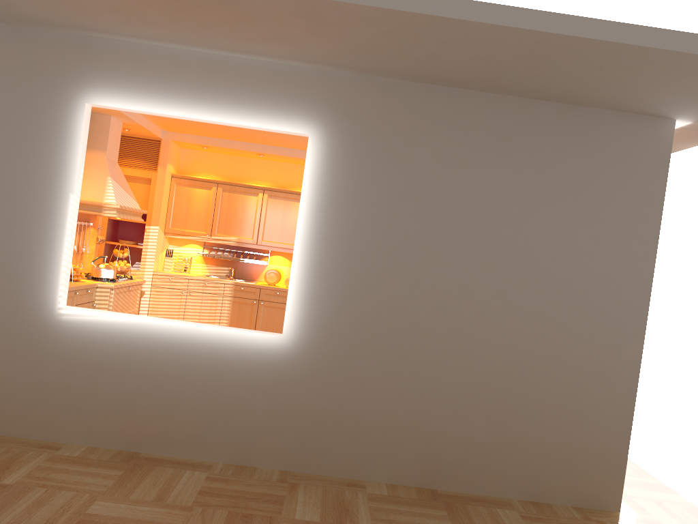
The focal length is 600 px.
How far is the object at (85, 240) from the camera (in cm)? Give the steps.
Endpoints: (87, 224), (83, 253)
Physical span: about 31.6 cm
Span in pixels = sqrt((87 - 83)^2 + (253 - 224)^2) = 29 px
Distance from the camera = focal length * physical span / span in pixels = 600 * 31.6 / 29 = 653.8 cm
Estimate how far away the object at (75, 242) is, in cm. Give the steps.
Endpoints: (77, 222), (74, 252)
Physical span: about 31.5 cm
Span in pixels = sqrt((77 - 74)^2 + (252 - 222)^2) = 30 px
Distance from the camera = focal length * physical span / span in pixels = 600 * 31.5 / 30 = 630.0 cm
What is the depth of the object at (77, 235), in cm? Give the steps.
Endpoints: (77, 222), (76, 250)
Physical span: about 29.6 cm
Span in pixels = sqrt((77 - 76)^2 + (250 - 222)^2) = 28 px
Distance from the camera = focal length * physical span / span in pixels = 600 * 29.6 / 28 = 634.3 cm
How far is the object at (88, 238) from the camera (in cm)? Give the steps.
Endpoints: (90, 223), (86, 253)
Physical span: about 32.9 cm
Span in pixels = sqrt((90 - 86)^2 + (253 - 223)^2) = 30 px
Distance from the camera = focal length * physical span / span in pixels = 600 * 32.9 / 30 = 658.0 cm
